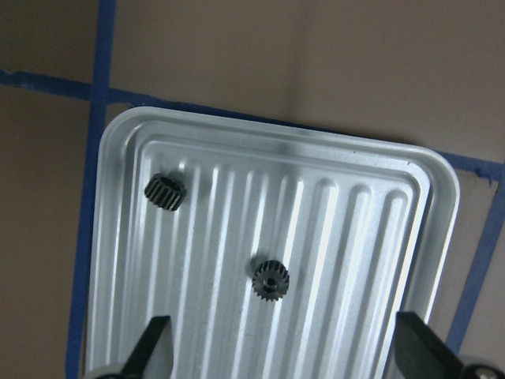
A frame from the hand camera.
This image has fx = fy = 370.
[request] How far ahead of your fingertips is the gear at 271,280, counting only the way the gripper faces in cm?
[reply] Ignoring sideways offset, the gear at 271,280 is ahead of the fingertips along the approach axis by 6 centimetres.
[request] How far must the fingertips go to be at the tray at 439,206 in cm?
[reply] The Euclidean distance from the gripper fingertips to the tray at 439,206 is 12 centimetres.
